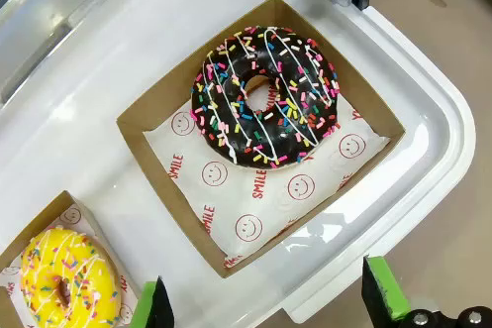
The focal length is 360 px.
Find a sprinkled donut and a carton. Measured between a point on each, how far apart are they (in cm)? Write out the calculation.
Sprinkled donut: pixel (275, 137), depth ≈ 21.1 cm
Carton: pixel (169, 92), depth ≈ 23.7 cm
Offset in the image plane ≈ 7.7 cm
Depth offset = 23.7 − 21.1 = 2.6 cm
Straight-line distance = √(offset in the image plane² + depth offset²) = √(7.7² + 2.6²) = 8.1 cm
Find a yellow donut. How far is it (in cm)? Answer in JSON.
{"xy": [59, 256], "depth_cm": 22.4}
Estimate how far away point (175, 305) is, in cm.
23.9
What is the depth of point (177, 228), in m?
0.248
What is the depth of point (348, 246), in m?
0.211
